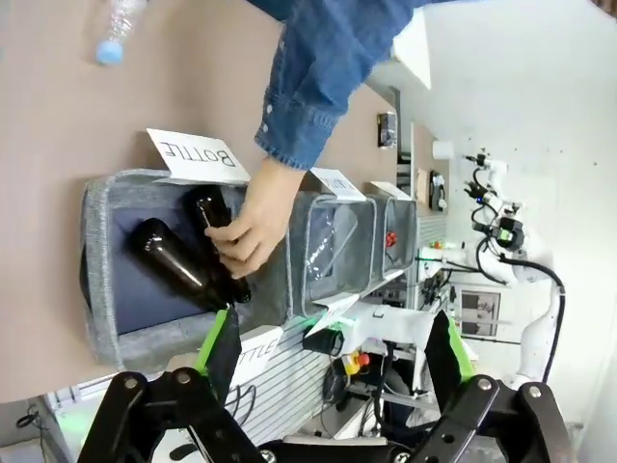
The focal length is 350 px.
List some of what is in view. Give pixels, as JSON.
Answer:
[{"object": "brown glass bottle", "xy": [204, 213]}]

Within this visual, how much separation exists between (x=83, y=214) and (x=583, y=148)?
3.93 meters

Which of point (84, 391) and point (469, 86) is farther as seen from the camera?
point (469, 86)

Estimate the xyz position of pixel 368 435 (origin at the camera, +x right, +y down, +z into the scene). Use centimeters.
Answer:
(24.4, 81.3, 126.1)

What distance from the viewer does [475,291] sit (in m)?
2.78

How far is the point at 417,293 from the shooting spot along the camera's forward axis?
2.23 metres

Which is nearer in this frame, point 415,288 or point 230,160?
point 230,160

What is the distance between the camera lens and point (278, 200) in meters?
0.43

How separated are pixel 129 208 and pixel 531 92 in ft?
12.65

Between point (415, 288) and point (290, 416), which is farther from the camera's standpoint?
point (415, 288)

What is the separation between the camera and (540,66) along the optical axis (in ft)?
8.84

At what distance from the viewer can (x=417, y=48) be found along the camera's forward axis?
143.0cm

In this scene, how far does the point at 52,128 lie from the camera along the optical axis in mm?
306

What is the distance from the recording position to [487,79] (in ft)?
10.26

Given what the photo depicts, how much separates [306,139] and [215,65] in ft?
0.79

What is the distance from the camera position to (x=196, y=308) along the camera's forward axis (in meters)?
0.50

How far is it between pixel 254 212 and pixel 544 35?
3.64 metres

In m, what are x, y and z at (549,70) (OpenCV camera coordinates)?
(2.437, -1.678, 2.653)
